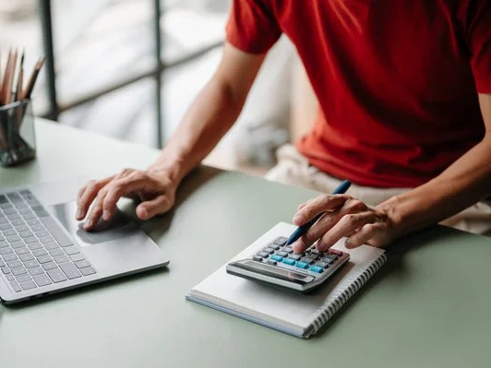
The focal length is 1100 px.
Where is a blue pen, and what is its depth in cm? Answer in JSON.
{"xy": [316, 219], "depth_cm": 145.2}
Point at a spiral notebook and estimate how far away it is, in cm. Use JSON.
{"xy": [283, 300], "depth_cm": 133.7}
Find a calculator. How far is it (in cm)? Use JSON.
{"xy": [289, 266], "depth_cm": 137.0}
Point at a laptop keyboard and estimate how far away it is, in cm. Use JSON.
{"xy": [26, 241], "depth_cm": 148.0}
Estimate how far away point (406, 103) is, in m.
1.791
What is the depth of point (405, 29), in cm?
170.5
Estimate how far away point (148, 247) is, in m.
1.464
